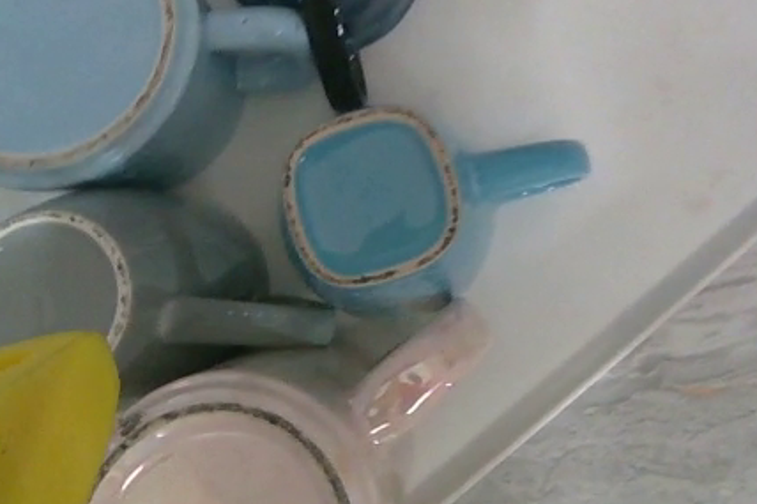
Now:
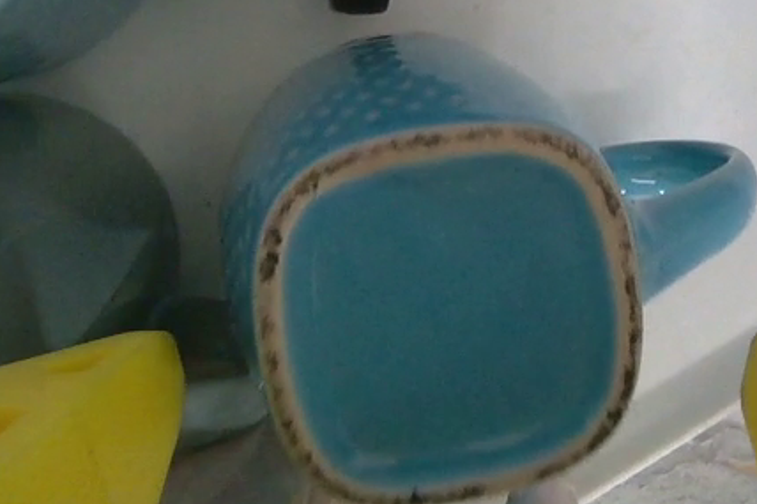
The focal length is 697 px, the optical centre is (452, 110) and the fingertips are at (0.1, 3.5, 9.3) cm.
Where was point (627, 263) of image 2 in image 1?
[444, 159]
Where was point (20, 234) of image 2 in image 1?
[183, 233]
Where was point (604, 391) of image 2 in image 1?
[443, 220]
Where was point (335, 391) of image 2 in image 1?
[322, 233]
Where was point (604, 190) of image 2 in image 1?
[428, 128]
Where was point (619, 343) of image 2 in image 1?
[447, 195]
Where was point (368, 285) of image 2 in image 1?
[330, 185]
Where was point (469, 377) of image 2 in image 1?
[381, 222]
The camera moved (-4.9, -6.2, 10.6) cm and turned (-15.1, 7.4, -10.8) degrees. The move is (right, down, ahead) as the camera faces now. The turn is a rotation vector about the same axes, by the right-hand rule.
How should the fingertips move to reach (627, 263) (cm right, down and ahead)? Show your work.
Same point in image 1: (444, 159)
Lens distortion: small
Corrected for the turn = (444, 159) rotated by (15.1, -7.4, 10.8) degrees = (361, -37)
Parallax in y = -37 − 263 = -300 px
Pixels from centre = -37 − 110 = -147 px
Depth = (focal length × move down − pixels from centre × move ahead) ÷ parallax = (697 × (-6.2) − (-147) × 10.6) ÷ (-300) = (-4321.4 − (-1558.2)) ÷ (-300) = -2763.2 ÷ (-300) = 9.2 cm
Right of the camera = (x − centre x) × depth ÷ focal length = (627 − 452) × 9.2 ÷ 697 = 2.3 cm
Down from the camera = (y − centre y) × depth ÷ focal length = (263 − 110) × 9.2 ÷ 697 = 2.0 cm
Offset = (right, down, depth) − fingertips = (2.3, 2.0, 9.2) − (0.1, 3.5, 9.3) = (2.2, -1.5, -0.1) cm
Is that point where the fingertips would close? maybe
